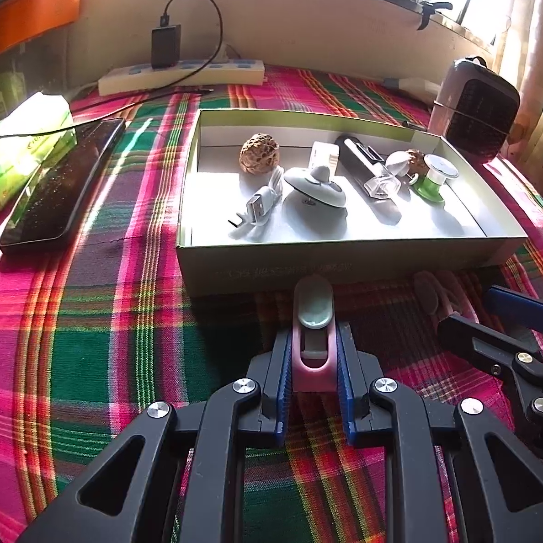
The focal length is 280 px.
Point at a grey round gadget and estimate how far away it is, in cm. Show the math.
Pixel: (313, 183)
Endpoints: (292, 167), (345, 196)
Apparent size = √((345 - 292)² + (196 - 167)²) = 60 px
True size ≈ 3.9 cm
Depth = focal length · true size / apparent size = 280 · 3.9 / 60 = 18.2 cm
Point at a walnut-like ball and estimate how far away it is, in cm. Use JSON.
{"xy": [260, 151], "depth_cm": 18.0}
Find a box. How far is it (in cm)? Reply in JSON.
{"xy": [306, 230], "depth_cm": 17.4}
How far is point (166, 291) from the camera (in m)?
0.129
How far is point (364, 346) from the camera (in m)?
0.135
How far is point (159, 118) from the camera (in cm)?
23.9
